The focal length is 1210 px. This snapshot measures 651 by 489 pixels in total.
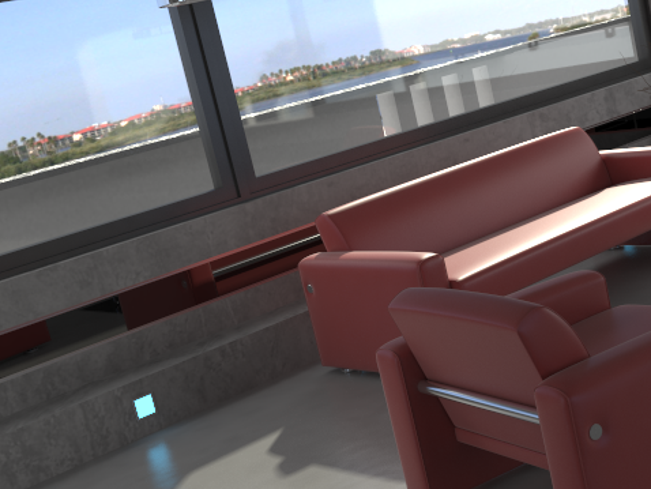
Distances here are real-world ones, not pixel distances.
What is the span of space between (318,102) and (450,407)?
145 inches

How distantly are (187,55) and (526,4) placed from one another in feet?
9.75

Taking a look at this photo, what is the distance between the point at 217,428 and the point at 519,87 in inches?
153

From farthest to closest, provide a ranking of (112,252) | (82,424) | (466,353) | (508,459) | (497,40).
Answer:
(497,40)
(112,252)
(82,424)
(508,459)
(466,353)

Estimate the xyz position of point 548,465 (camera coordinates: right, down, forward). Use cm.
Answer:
(75, 75, 402)

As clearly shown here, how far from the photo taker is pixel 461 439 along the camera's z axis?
4495 mm

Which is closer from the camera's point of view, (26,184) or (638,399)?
(638,399)

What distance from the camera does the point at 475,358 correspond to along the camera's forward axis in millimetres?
4012

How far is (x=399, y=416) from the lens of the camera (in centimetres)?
449

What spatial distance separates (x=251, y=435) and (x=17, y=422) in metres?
1.17

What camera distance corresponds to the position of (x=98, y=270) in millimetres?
6674

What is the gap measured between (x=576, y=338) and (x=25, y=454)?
10.9 feet

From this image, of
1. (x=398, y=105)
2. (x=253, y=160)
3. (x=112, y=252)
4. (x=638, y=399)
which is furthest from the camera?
(x=398, y=105)

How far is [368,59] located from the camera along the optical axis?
8.00 meters

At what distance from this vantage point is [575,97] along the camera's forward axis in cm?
909

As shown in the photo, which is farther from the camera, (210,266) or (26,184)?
(210,266)

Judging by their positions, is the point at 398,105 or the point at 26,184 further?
the point at 398,105

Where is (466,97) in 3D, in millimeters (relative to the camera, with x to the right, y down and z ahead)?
(1002, -1044, 8542)

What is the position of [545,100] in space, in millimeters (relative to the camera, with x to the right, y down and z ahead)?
(1648, -1083, 8966)

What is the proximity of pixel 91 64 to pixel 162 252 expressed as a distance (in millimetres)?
1102

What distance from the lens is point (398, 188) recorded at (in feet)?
23.0

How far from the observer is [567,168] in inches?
303

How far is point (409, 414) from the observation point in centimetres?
444
